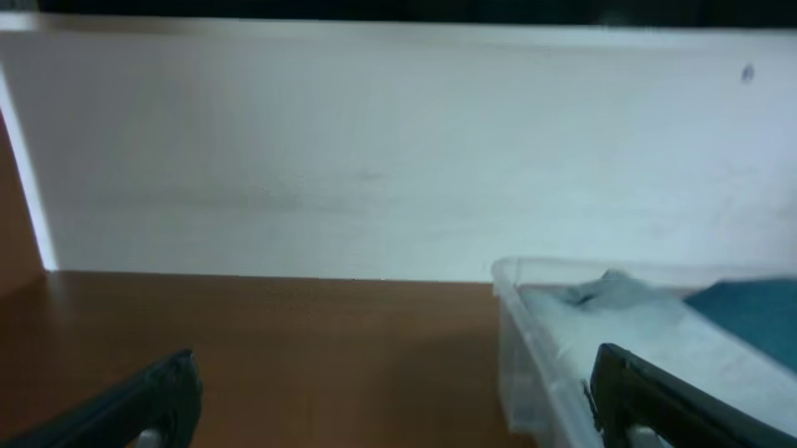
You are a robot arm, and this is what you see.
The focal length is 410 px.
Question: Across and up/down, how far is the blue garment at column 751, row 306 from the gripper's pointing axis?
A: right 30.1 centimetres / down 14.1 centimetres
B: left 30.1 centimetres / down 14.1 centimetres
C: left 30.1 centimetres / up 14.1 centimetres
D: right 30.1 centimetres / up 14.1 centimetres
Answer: A

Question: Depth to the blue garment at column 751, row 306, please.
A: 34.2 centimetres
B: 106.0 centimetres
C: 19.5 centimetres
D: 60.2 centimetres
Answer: A

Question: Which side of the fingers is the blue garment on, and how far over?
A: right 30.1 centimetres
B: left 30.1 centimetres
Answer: A

